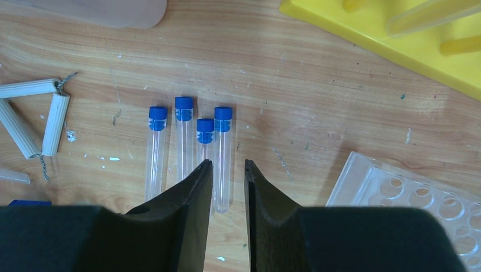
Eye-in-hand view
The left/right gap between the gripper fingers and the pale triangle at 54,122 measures fourteen centimetres left.
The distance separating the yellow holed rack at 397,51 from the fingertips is thirteen centimetres.
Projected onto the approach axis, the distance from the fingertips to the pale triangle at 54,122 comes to five centimetres.
